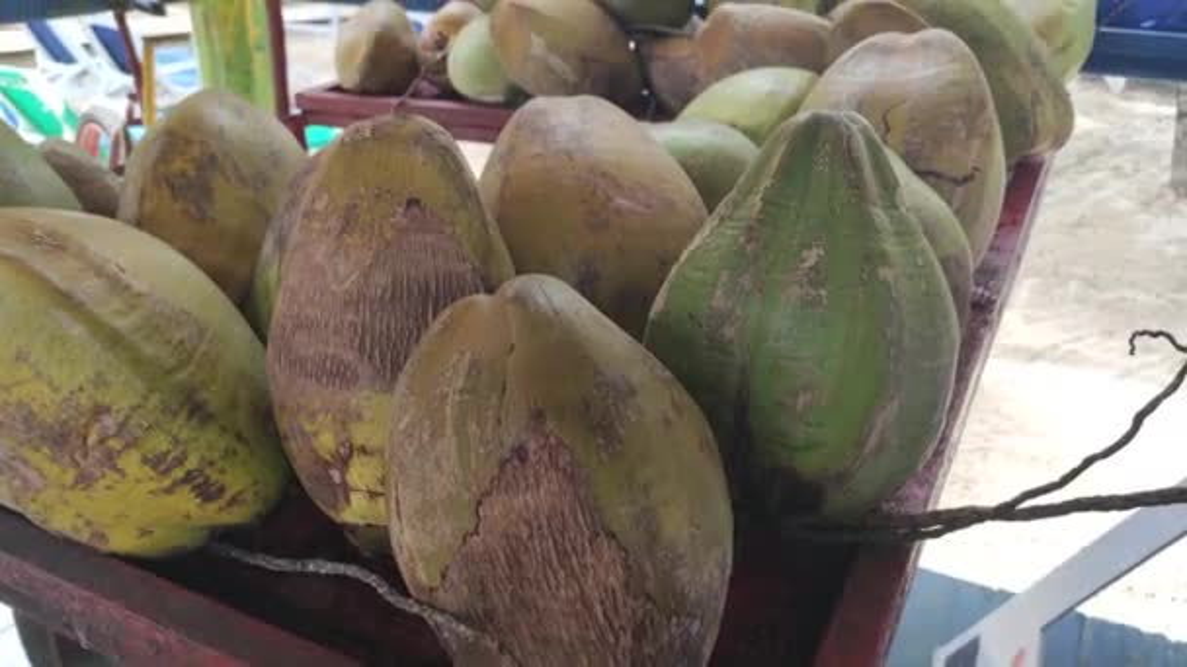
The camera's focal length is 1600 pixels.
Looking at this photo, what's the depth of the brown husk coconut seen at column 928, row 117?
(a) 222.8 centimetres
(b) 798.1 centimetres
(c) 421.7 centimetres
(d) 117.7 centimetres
d

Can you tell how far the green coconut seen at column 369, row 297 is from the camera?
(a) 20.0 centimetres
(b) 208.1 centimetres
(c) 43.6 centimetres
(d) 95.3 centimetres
d

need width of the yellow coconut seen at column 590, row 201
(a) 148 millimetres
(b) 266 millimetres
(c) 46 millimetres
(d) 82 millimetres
a

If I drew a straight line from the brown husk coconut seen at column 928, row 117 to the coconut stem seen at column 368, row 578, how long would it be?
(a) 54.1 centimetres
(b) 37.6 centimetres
a

